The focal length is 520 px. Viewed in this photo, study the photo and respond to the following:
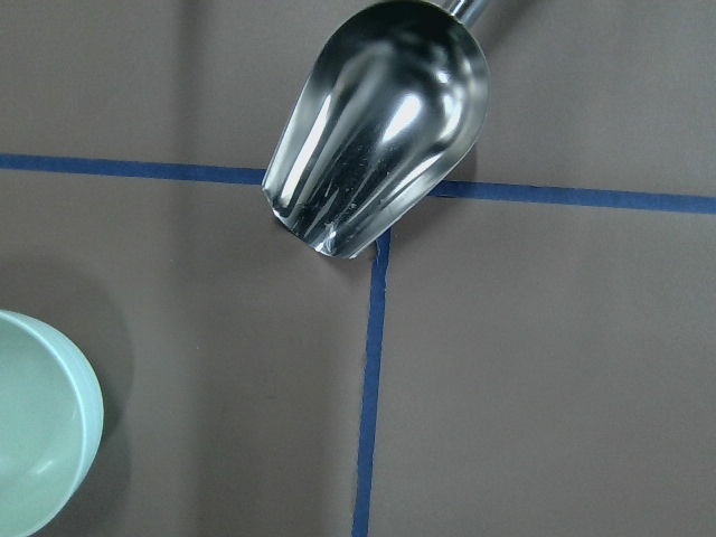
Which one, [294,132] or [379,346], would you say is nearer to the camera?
[294,132]

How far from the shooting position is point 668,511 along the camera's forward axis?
0.312 m

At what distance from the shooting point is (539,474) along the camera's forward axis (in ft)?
1.041

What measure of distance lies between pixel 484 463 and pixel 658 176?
0.202 metres

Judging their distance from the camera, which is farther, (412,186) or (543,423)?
(543,423)

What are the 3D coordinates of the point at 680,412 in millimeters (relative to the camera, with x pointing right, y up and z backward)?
(193, -87, -309)

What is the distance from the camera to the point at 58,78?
33.5 cm

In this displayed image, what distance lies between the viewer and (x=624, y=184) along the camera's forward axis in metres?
0.307

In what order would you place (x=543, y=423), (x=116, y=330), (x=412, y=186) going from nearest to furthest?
(x=412, y=186), (x=543, y=423), (x=116, y=330)

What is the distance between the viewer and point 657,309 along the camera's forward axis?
30.8 centimetres

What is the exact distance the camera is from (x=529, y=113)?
310 millimetres

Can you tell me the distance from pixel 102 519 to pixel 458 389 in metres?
0.251

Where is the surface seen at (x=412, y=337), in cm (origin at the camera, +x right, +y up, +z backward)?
(3.3, -4.4, -32.1)

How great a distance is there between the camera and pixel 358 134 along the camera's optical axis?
293mm

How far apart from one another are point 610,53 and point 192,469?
365 mm

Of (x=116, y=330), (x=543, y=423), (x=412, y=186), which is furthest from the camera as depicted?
(x=116, y=330)

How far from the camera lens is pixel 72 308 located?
340mm

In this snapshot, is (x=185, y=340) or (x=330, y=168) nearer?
(x=330, y=168)

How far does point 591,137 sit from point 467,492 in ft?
0.753

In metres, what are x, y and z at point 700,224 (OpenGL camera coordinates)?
(0.201, 0.025, -0.304)

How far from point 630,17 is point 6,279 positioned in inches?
16.74

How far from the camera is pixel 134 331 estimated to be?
13.25 inches
